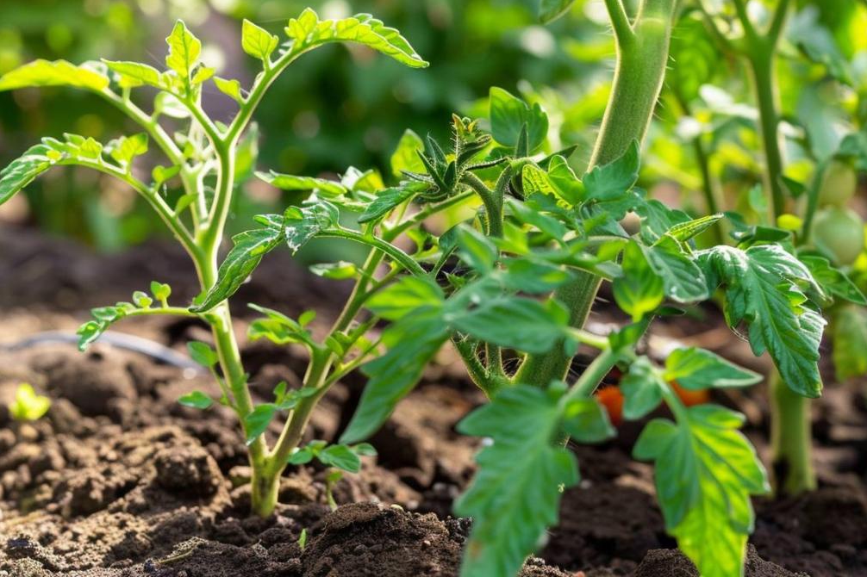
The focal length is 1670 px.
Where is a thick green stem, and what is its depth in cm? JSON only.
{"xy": [618, 136], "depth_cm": 89.5}
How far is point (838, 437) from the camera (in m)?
1.309
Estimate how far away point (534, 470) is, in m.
0.705
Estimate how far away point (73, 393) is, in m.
1.152
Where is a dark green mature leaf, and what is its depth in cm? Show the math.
Pixel: (770, 308)
Endpoints: (730, 246), (821, 389)
Apparent size = √((821 − 730)² + (389 − 246)²) = 169 px
Real size ≈ 8.2 cm
Depth = focal length × real size ÷ apparent size = 1670 × 8.2 ÷ 169 = 81.0 cm
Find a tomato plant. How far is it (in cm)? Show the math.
Pixel: (207, 215)
Endpoints: (170, 34), (269, 513)
Apparent size = √((269 − 170)² + (513 − 34)²) = 489 px
Real size ≈ 26.8 cm
Depth = focal length × real size ÷ apparent size = 1670 × 26.8 ÷ 489 = 91.5 cm
